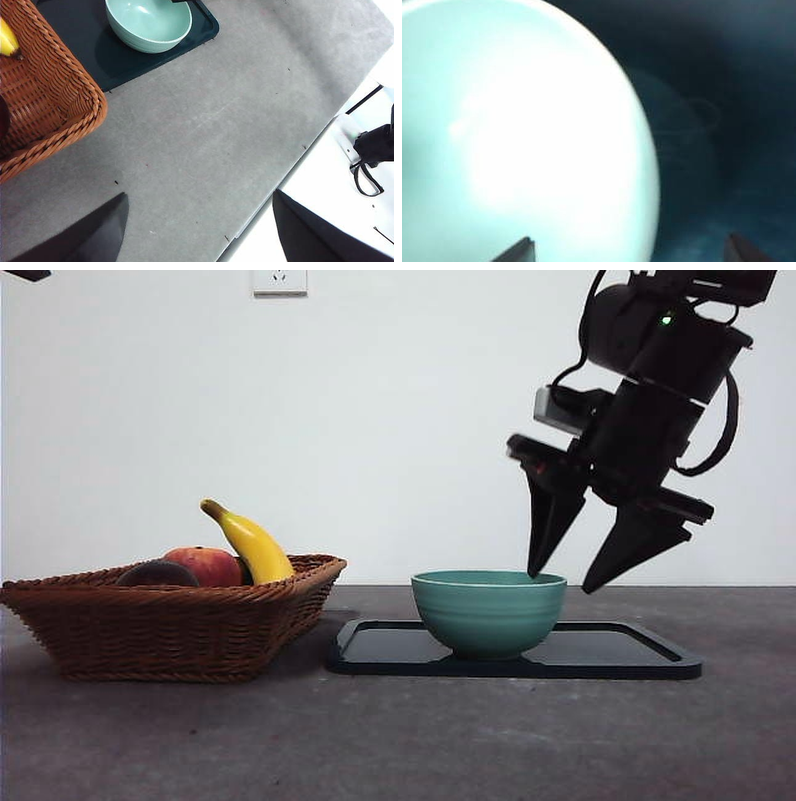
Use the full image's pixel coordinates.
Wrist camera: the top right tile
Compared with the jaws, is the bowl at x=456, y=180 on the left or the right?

My answer: left.

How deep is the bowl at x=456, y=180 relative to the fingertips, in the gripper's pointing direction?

It's 7.1 cm.

